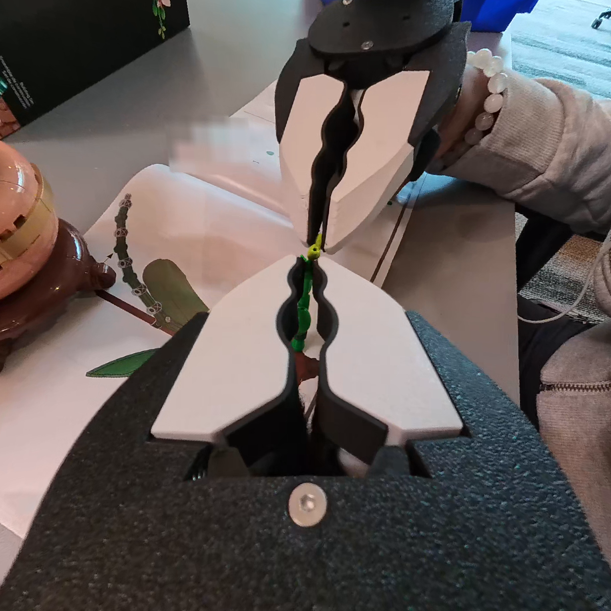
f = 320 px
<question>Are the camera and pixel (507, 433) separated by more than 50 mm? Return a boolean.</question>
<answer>true</answer>
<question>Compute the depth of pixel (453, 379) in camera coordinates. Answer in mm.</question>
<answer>Its depth is about 75 mm.</answer>
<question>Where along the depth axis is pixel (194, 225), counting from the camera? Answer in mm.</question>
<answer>About 205 mm.</answer>
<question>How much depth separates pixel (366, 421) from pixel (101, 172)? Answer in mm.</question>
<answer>Pixel (101, 172) sits 157 mm further back.</answer>
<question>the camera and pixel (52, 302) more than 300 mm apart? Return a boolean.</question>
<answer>false</answer>
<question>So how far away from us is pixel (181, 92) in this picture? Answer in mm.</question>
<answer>285 mm from the camera.</answer>
